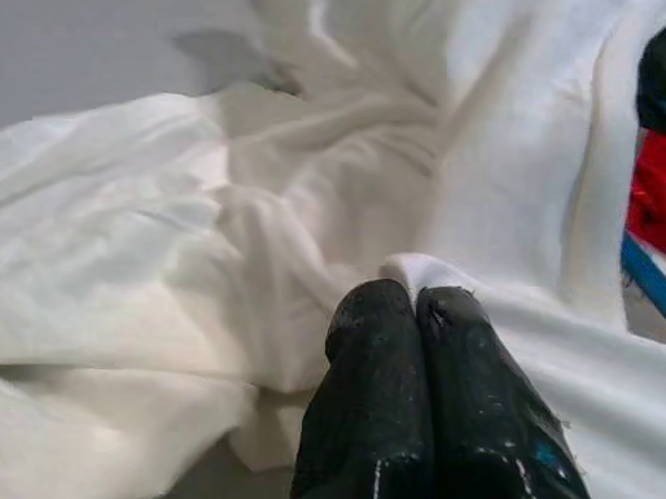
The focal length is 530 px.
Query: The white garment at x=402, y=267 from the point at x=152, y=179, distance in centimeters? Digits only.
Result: 17.1
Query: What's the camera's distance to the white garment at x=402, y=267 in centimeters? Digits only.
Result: 9.9
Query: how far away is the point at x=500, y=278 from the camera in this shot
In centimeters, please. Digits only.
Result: 11.9
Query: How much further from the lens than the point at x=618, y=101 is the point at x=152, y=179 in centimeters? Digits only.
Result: 9.8
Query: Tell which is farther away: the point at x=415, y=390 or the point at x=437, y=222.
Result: point at x=437, y=222
